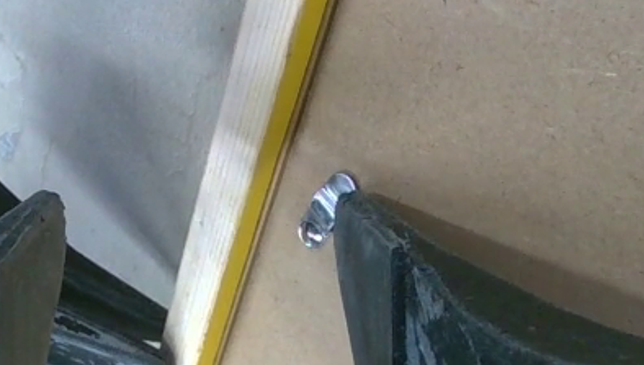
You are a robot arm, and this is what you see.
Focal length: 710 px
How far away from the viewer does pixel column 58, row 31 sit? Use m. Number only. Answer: 0.233
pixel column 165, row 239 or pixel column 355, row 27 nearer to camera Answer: pixel column 355, row 27
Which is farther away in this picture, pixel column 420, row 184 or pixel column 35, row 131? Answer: pixel column 35, row 131
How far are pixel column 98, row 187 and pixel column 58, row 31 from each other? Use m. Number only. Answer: 0.056
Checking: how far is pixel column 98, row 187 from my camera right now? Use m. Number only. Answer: 0.242
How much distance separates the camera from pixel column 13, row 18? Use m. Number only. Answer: 0.252
